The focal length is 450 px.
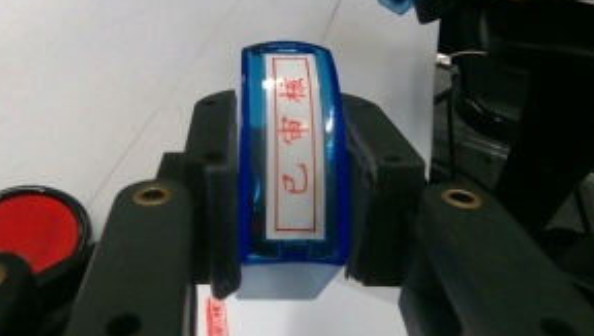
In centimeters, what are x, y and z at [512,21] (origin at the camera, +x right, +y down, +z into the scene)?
(15.9, -10.9, 35.1)

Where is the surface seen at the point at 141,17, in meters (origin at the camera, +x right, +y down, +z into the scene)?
(-0.138, -0.133, 0.385)

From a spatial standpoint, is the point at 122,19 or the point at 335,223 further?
the point at 122,19

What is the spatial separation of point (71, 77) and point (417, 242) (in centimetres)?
31.2

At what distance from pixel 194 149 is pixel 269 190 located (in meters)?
0.018

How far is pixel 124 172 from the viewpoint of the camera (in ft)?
0.894

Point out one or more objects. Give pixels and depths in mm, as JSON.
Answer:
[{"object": "blue stamp", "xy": [293, 159], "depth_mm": 97}]

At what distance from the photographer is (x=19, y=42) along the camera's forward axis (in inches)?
13.02

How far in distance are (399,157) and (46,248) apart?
0.200 metres

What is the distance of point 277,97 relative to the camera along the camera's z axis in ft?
0.332

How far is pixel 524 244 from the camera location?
0.071m

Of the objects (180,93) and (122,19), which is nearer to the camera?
(180,93)

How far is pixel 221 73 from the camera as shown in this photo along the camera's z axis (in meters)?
0.357

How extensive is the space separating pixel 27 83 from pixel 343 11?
30.5 cm

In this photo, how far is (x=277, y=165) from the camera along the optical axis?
0.097 m

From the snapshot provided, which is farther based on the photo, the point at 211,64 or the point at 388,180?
the point at 211,64

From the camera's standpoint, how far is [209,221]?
8.7 cm

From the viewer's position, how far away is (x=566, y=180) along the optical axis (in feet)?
1.462
